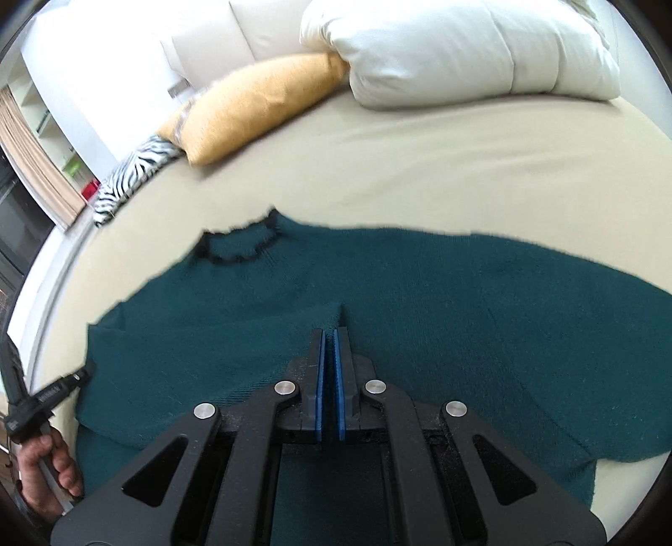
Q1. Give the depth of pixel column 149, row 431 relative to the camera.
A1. 14.0 cm.

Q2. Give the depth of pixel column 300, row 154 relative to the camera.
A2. 31.1 cm.

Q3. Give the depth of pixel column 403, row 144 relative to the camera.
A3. 25.7 cm.

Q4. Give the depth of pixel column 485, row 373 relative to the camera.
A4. 11.1 cm.

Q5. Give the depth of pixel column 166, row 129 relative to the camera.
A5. 47.9 cm.

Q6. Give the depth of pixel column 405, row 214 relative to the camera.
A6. 19.6 cm.

